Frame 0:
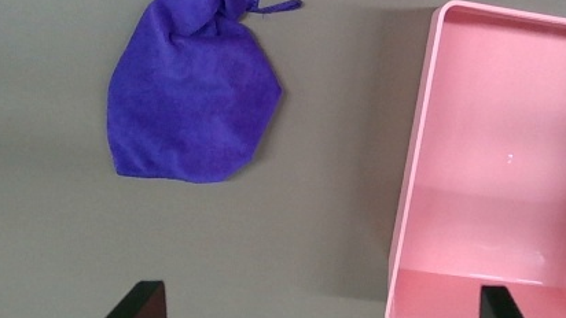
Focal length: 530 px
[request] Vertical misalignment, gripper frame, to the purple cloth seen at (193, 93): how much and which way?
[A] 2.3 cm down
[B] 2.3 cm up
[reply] B
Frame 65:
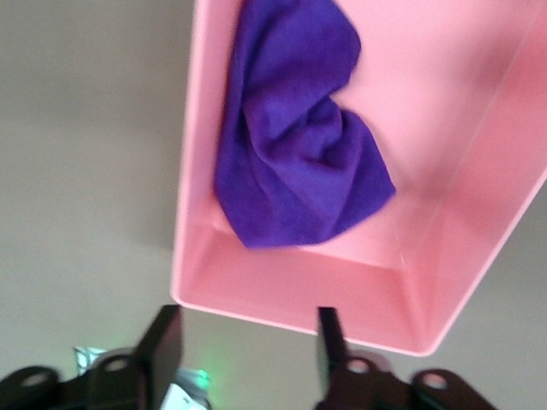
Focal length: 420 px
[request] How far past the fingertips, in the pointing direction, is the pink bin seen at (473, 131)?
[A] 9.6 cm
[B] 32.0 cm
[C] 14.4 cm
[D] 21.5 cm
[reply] D
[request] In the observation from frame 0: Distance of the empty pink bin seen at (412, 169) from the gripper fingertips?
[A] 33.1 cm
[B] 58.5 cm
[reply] A
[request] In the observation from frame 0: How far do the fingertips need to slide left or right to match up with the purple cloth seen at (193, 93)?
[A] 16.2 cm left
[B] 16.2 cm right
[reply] A
